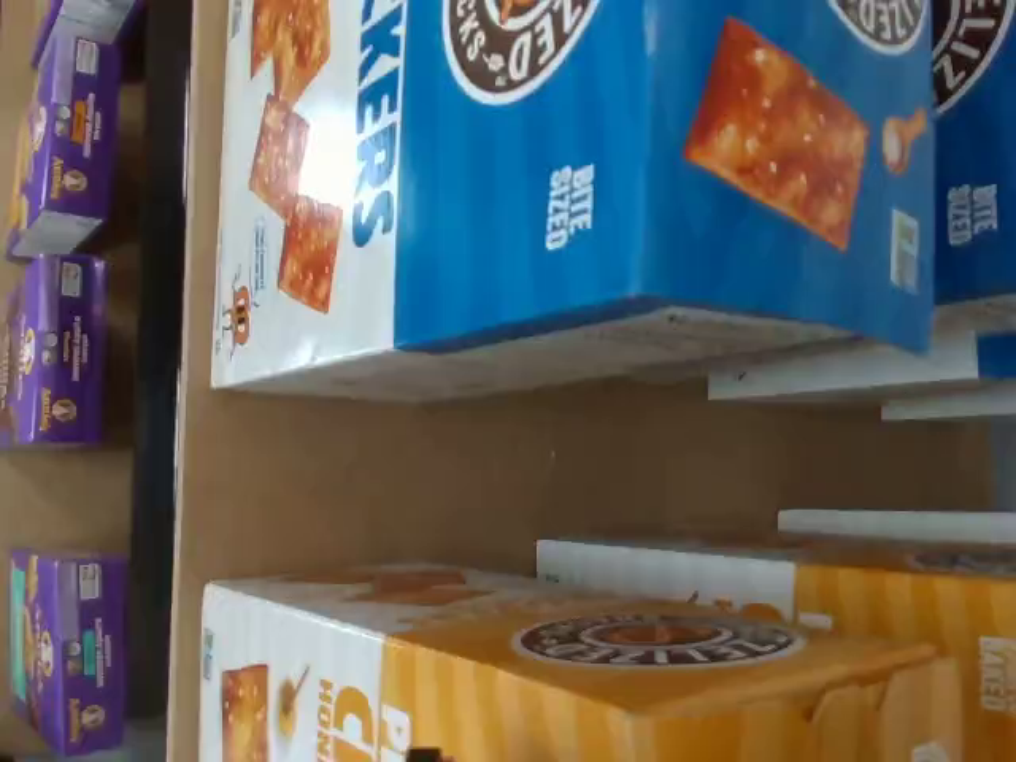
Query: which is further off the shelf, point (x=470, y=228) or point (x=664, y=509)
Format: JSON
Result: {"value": "point (x=470, y=228)"}
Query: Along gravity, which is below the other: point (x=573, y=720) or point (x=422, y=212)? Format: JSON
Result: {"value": "point (x=422, y=212)"}
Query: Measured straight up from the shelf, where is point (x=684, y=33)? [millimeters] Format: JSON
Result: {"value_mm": 216}
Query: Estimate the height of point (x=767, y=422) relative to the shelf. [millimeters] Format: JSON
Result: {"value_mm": 0}
